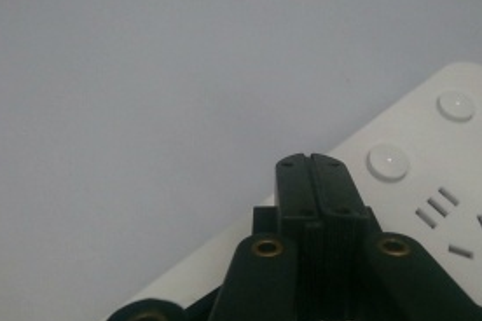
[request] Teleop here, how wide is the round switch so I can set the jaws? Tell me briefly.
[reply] Close to 0.6 inches.
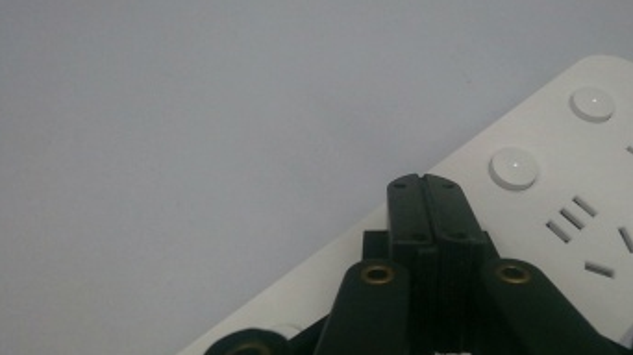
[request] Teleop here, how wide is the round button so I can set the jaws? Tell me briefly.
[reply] Close to 0.6 inches.
